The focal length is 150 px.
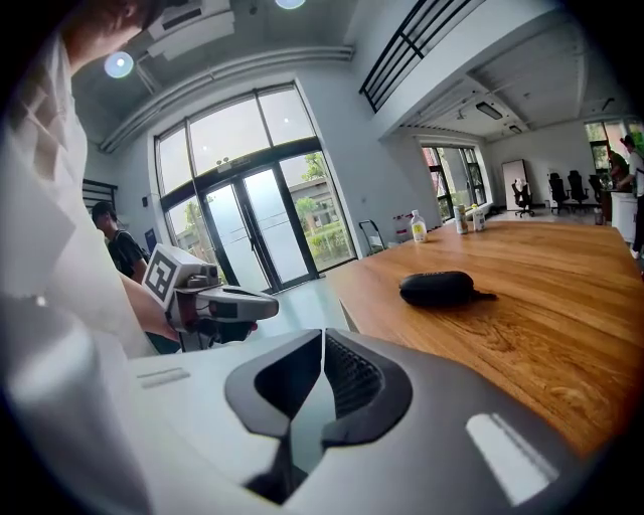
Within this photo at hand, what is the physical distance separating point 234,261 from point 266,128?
2490 millimetres

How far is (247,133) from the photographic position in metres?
2.15

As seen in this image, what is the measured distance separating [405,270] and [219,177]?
3.08m

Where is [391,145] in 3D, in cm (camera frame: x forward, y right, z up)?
(233.7, 127.5, 204.3)

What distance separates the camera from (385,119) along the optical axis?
6.240ft

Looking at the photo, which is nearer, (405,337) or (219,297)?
(219,297)

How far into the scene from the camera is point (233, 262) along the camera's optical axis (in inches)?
99.86

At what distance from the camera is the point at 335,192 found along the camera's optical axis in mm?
2629

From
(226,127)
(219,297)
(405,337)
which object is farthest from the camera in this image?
(226,127)

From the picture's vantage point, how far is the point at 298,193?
102.02 inches

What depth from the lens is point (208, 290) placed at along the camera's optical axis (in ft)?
0.56

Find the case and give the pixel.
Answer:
[437,288]

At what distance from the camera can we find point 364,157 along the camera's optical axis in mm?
2310

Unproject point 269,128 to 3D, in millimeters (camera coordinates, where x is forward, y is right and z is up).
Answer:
(2213, -978, 2306)

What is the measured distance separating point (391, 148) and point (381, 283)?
3003 millimetres

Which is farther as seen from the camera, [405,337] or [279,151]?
[279,151]

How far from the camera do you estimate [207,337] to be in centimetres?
16.4

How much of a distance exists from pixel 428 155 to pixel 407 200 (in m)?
1.67
